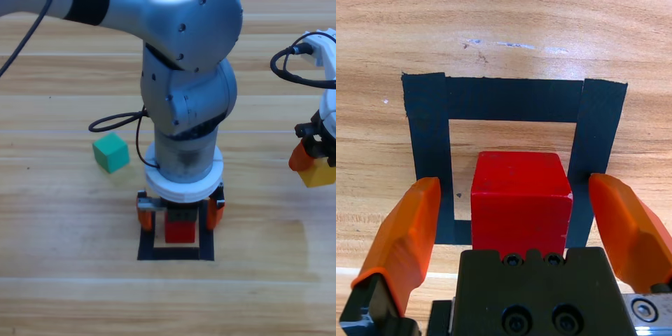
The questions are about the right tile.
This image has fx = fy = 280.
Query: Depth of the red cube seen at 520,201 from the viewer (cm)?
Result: 10.7 centimetres
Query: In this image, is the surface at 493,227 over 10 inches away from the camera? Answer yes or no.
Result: No
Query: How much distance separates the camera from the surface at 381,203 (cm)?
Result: 15.9 centimetres
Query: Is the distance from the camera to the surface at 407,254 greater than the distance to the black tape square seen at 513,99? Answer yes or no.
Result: No
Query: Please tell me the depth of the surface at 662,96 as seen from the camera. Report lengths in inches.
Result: 5.0 inches
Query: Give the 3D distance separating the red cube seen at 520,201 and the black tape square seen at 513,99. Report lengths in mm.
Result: 50 millimetres
